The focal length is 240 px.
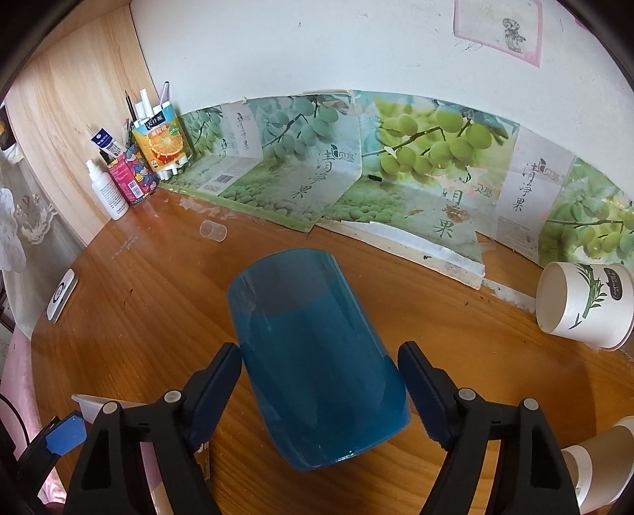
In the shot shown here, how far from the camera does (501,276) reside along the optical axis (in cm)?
16.2

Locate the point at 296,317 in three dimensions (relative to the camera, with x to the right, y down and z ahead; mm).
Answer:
(-10, 16, 105)

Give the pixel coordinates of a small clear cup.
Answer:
[212,230]

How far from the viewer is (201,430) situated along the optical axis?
0.064m

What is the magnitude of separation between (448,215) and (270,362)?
0.672 ft

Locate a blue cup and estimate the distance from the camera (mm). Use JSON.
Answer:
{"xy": [317, 357], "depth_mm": 95}

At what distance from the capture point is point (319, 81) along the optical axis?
7.42 inches

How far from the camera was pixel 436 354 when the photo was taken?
0.458ft

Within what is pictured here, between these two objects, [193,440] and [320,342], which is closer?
[193,440]

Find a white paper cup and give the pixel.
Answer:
[586,305]

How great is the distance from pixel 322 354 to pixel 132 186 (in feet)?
1.473

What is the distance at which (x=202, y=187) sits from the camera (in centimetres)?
30.9

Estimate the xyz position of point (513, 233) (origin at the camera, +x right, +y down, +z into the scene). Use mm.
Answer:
(189, -45, 182)

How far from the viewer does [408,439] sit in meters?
0.113

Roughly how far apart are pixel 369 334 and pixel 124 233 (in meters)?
0.395

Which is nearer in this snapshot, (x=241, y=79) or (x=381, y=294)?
(x=381, y=294)

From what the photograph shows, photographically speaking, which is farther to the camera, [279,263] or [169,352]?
[169,352]

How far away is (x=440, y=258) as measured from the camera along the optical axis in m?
0.179

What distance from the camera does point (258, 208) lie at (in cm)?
25.0

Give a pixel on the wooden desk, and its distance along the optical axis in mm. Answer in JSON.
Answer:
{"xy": [158, 317], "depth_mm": 186}

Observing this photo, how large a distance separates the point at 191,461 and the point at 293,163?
1.059 feet
